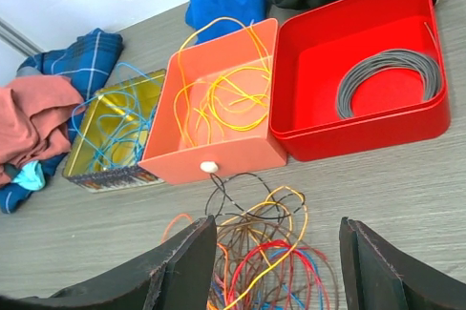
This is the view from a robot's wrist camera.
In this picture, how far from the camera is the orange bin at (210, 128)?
Close to 54.3 centimetres.

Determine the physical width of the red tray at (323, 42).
Maybe 19.5 centimetres.

